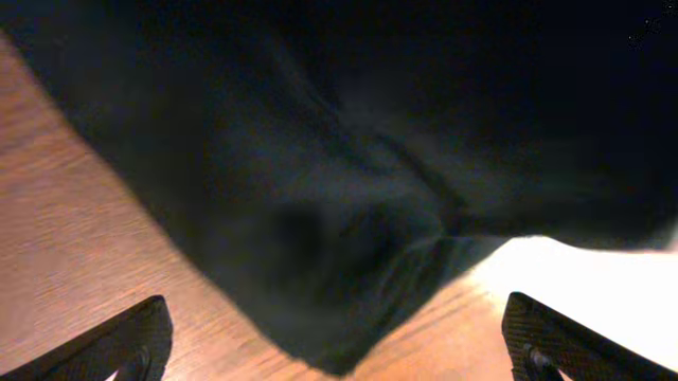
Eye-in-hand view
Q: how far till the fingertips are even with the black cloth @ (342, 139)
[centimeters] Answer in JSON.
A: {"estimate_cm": 9.5}
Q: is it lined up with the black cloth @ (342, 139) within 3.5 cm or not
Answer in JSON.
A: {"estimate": true}
